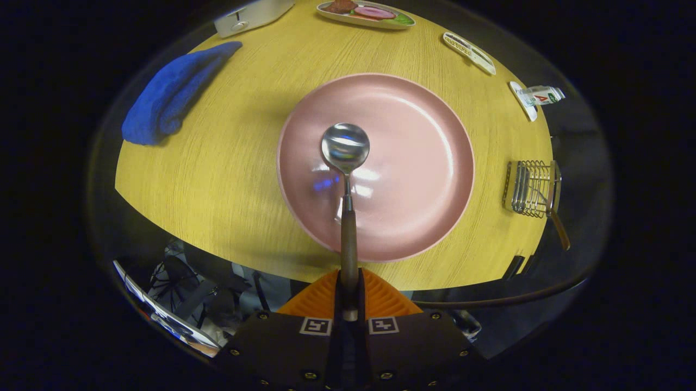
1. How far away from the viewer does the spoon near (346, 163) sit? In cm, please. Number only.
15.6
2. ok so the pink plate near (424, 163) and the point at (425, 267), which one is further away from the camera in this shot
point at (425, 267)
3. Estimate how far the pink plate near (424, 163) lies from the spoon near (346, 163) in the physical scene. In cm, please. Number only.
9.0
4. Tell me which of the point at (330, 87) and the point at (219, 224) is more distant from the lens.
point at (219, 224)
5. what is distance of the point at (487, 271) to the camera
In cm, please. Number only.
25.7
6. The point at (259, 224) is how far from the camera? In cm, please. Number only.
16.7
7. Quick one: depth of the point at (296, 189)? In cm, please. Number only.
15.5
